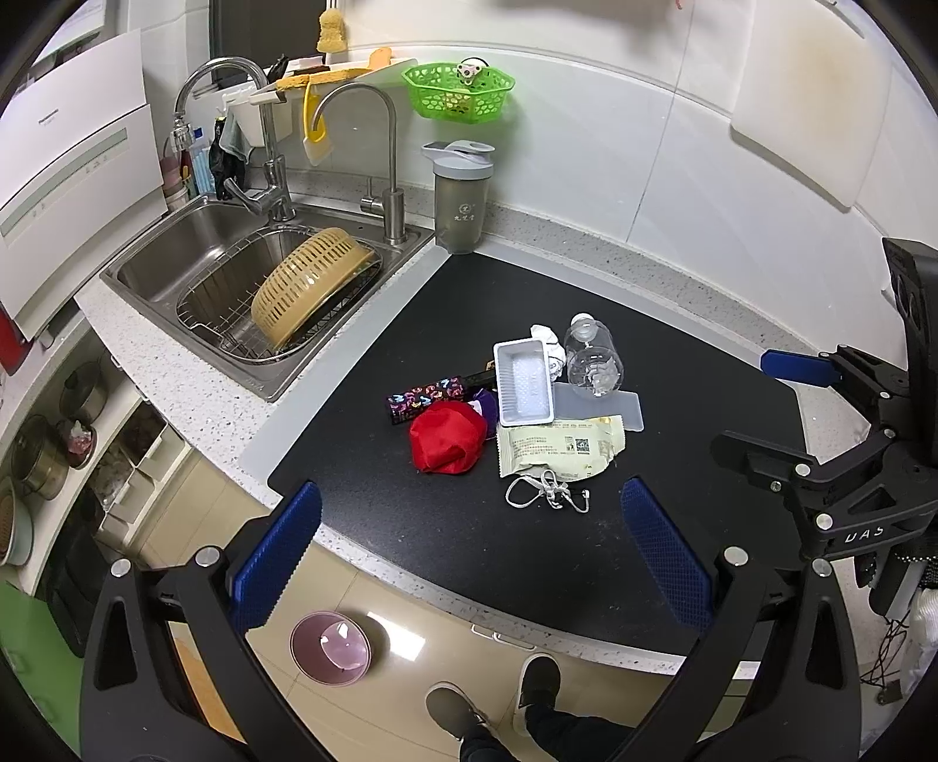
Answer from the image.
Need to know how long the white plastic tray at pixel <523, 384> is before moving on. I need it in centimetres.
Looks like 8.3 centimetres.

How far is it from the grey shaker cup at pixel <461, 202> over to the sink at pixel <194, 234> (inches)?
About 30.9 inches.

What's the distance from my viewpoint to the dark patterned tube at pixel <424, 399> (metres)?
Close to 0.350 metres.

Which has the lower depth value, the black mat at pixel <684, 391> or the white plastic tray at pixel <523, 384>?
I'd say the white plastic tray.

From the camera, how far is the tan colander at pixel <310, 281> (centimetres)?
Looks like 39.7 centimetres.

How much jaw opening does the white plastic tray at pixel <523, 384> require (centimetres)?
Maybe 5.3 centimetres.

